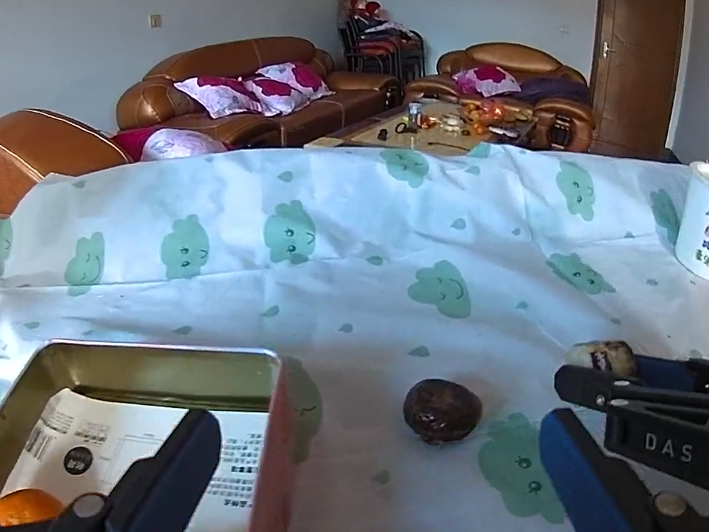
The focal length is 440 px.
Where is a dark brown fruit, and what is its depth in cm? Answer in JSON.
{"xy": [441, 411], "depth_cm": 20.4}
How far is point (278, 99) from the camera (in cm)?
250.4
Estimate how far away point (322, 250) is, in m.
0.360
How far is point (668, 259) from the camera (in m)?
0.377
